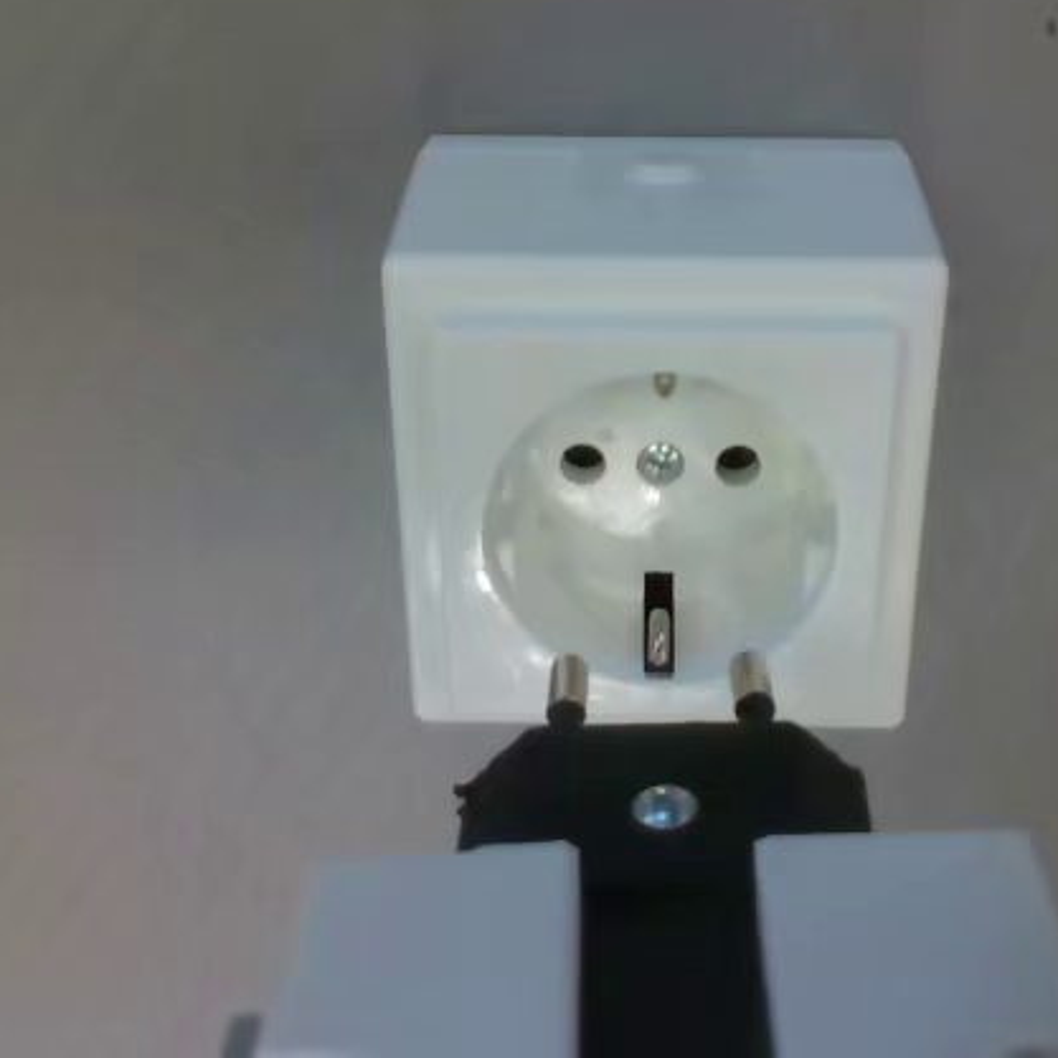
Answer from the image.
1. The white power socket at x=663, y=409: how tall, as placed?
0.054 m.
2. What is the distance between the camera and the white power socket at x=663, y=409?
0.181 m.
